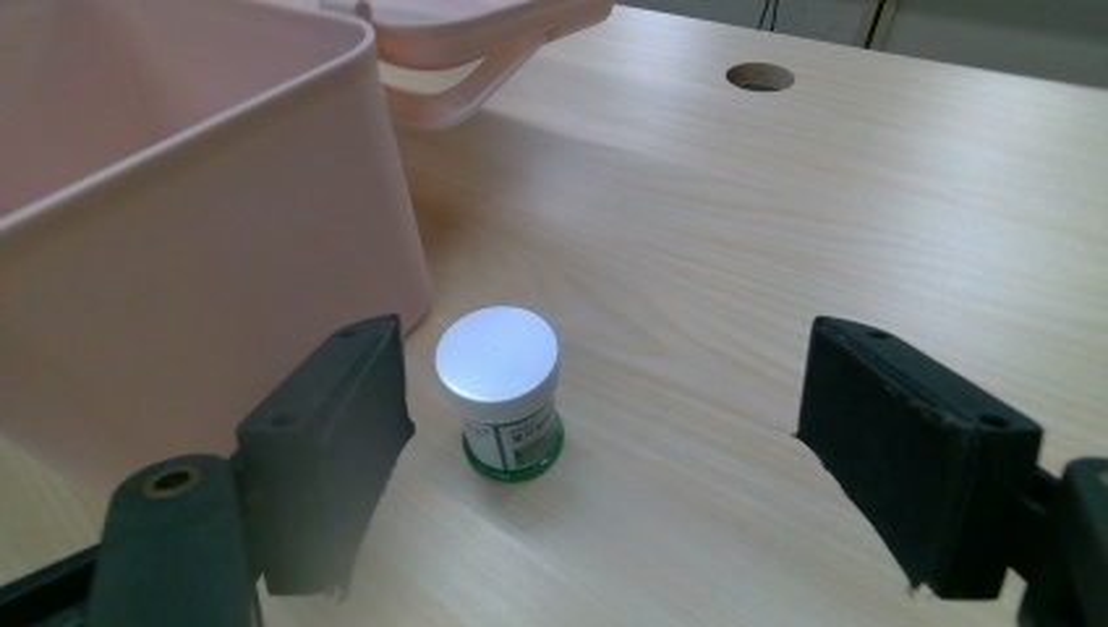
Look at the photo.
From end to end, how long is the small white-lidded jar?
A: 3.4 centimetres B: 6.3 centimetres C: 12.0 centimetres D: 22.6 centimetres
B
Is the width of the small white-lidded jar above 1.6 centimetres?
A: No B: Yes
B
